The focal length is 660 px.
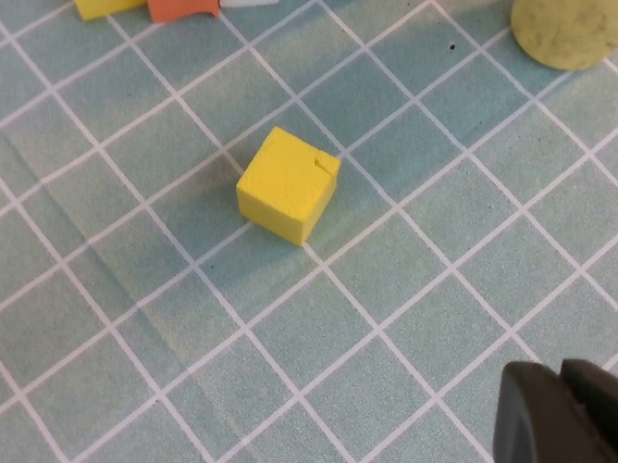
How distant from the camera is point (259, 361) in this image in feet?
1.02

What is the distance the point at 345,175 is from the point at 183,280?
10.0cm

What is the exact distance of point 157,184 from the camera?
344mm

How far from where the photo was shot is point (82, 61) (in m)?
0.37

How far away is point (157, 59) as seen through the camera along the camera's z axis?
0.37 meters

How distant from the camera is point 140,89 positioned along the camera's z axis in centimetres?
36.3

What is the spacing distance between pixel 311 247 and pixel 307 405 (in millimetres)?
78

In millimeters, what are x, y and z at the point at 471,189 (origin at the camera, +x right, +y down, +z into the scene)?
(85, -22, 349)

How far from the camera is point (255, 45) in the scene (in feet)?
1.24

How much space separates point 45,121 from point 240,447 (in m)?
0.20

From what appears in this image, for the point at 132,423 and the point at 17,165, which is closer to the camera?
the point at 132,423

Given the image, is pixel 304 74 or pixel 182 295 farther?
pixel 304 74

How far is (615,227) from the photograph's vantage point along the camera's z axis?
1.130 feet

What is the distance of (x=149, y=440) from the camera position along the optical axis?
0.978 ft

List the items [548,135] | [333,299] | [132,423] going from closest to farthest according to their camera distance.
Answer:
[132,423], [333,299], [548,135]

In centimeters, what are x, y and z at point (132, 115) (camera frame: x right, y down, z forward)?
(-9.5, -6.2, 35.8)

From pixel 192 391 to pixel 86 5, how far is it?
0.712 ft

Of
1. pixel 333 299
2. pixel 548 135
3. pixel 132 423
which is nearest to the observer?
pixel 132 423

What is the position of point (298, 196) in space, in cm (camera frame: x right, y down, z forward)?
(-0.5, -1.6, 30.3)

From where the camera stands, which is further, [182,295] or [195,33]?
[195,33]

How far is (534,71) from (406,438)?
21.5cm

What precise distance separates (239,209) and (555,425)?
0.835 ft

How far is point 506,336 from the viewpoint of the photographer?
321 mm
